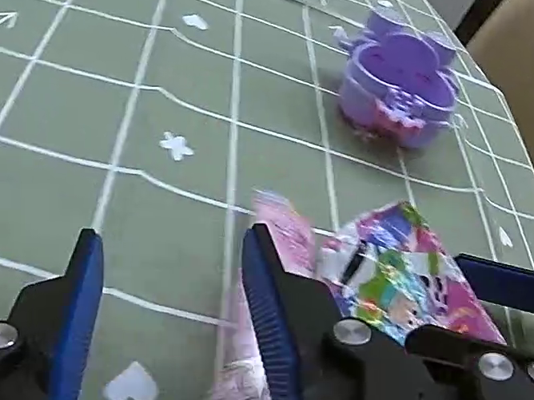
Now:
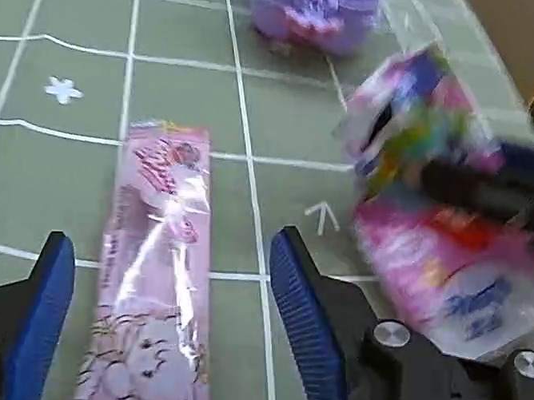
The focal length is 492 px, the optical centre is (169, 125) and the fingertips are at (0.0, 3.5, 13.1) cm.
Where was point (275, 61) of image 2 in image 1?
[355, 145]
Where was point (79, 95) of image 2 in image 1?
[191, 153]
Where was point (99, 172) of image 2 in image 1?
[211, 234]
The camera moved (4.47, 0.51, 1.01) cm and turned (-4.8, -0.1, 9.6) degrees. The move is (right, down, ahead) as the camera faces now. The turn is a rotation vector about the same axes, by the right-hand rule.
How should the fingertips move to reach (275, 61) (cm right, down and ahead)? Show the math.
Same point in image 1: (355, 145)
Lens distortion: too large to triangulate
Estimated depth ≈ 22.6 cm
Right of the camera ≈ 5.0 cm
Down from the camera ≈ -3.1 cm
Offset = (right, down, depth) - fingertips = (5.0, -3.1, 22.6) - (0.0, 3.5, 13.1) = (5.0, -6.6, 9.5) cm
Is that point where the fingertips would close? no
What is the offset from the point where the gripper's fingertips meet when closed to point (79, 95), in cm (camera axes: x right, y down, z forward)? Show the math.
Same point in image 1: (191, 153)
Lens distortion: small
Without the rotation = (191, 153) rotated by (4.8, 0.1, -9.6) degrees = (193, 108)
Shift in x = 193 - 79 = 114 px
Pixels from centre = 193 - 169 = 24 px
Depth = (focal length × move right - pixels from centre × move ahead) / shift = (492 × 4.47 - 24 × 1.01) / 114 = (2199.24 - 24.24) / 114 = 2175 / 114 = 19.1 cm
Right of the camera = (x - centre x) × depth / focal length = (79 - 169) × 19.1 / 492 = -3.5 cm
Down from the camera = (y - centre y) × depth / focal length = (95 - 125) × 19.1 / 492 = -1.2 cm
Offset = (right, down, depth) - fingertips = (-3.5, -1.2, 19.1) - (0.0, 3.5, 13.1) = (-3.5, -4.7, 6.0) cm
Is that point where the fingertips would close? no
